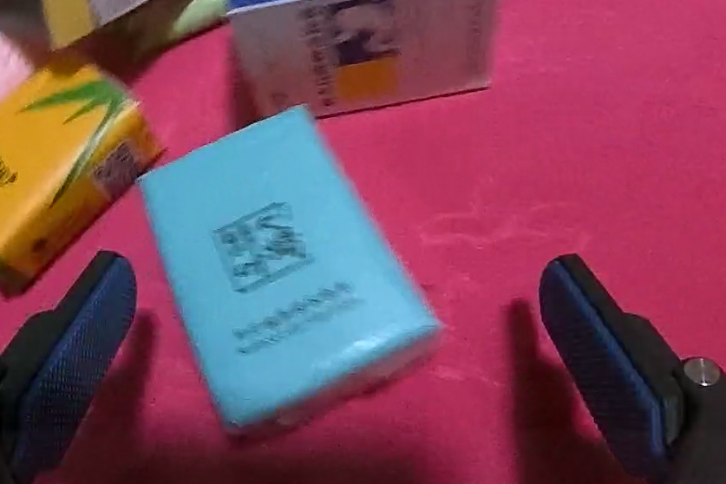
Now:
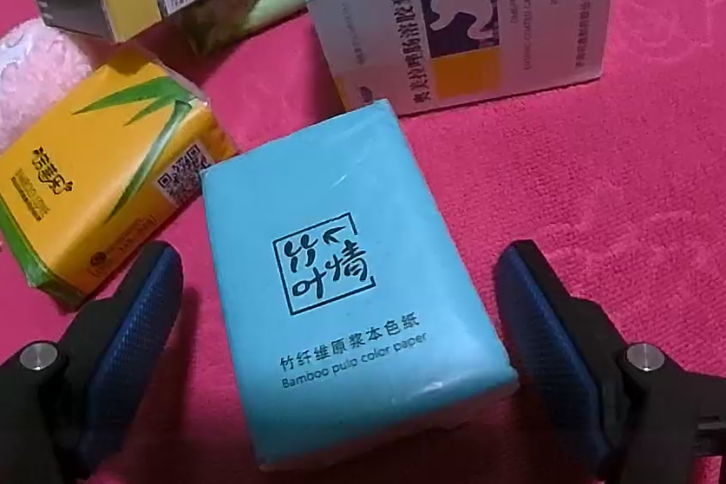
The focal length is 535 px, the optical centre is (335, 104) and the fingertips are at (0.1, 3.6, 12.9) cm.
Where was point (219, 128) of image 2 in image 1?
[147, 127]
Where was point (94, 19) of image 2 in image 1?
[36, 27]
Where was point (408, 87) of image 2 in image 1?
[317, 92]
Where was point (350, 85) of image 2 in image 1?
[264, 90]
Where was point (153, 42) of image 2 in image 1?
[89, 47]
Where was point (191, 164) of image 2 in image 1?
[122, 159]
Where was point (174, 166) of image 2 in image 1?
[108, 161]
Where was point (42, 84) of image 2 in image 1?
out of view
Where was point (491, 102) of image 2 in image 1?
[391, 107]
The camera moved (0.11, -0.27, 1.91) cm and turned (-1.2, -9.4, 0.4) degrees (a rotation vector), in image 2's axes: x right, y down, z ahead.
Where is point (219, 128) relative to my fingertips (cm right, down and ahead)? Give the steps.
In image 1: (147, 127)
Lens distortion: too large to triangulate
Depth ≈ 15.0 cm
Right of the camera = (x - centre x) * depth / focal length = (219 - 335) * 15.0 / 535 = -3.3 cm
Down from the camera = (y - centre y) * depth / focal length = (128 - 104) * 15.0 / 535 = 0.7 cm
From the fingertips = (right, down, depth) - fingertips = (-3.3, 0.7, 15.0) - (0.1, 3.6, 12.9) = (-3.4, -2.9, 2.1) cm
Would closing now pinch that exact spot? no
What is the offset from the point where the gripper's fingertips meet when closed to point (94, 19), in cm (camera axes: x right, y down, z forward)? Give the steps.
In image 1: (36, 27)
Lens distortion: too large to triangulate
Depth ≈ 14.7 cm
Right of the camera ≈ -7.2 cm
Down from the camera ≈ -2.5 cm
From the fingertips = (right, down, depth) - fingertips = (-7.2, -2.5, 14.7) - (0.1, 3.6, 12.9) = (-7.3, -6.1, 1.8) cm
Would closing now pinch that exact spot? no
